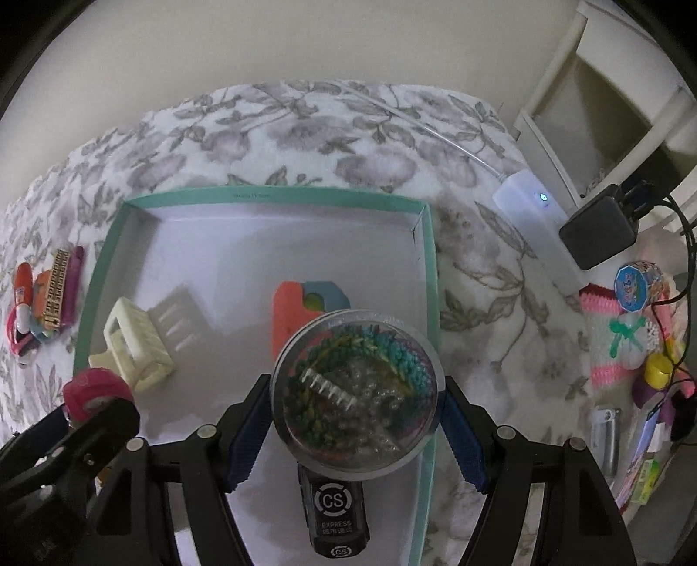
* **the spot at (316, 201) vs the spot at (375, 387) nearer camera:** The spot at (375, 387)
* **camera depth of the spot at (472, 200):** 8 inches
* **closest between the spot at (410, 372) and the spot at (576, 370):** The spot at (410, 372)
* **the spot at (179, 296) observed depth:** 6 inches
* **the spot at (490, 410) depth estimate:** 6 inches
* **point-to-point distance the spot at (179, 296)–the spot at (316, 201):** 4 inches
